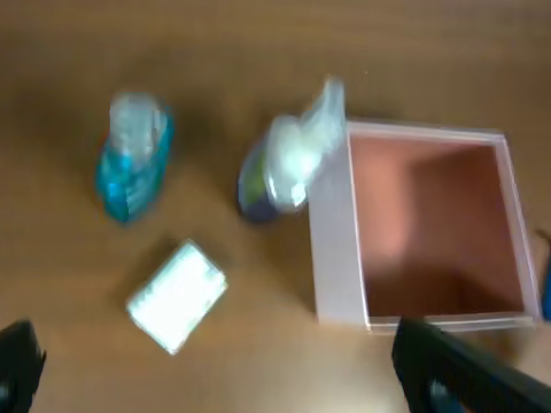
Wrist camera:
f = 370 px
Input: Relative to the TCP, is the blue mouthwash bottle located at (132, 165) off to the right? Reply YES or NO.
Output: NO
Input: Forward gap along the tool axis between gripper tips and the blue mouthwash bottle located at (132, 165), in cm?
Output: 18.0 cm
